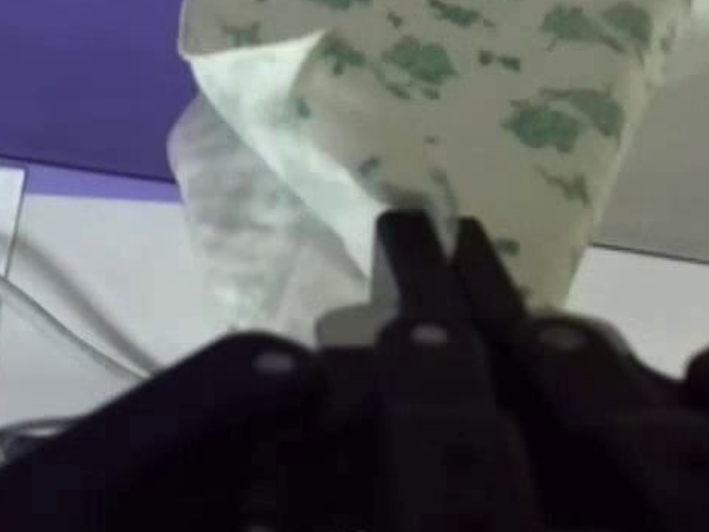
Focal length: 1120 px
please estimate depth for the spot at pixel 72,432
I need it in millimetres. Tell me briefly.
It's roughly 107 mm from the lens.

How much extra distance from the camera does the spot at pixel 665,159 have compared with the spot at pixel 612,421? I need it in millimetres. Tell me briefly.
Estimated 396 mm.

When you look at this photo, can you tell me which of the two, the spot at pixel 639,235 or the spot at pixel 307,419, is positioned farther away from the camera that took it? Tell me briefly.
The spot at pixel 639,235, it's more distant.

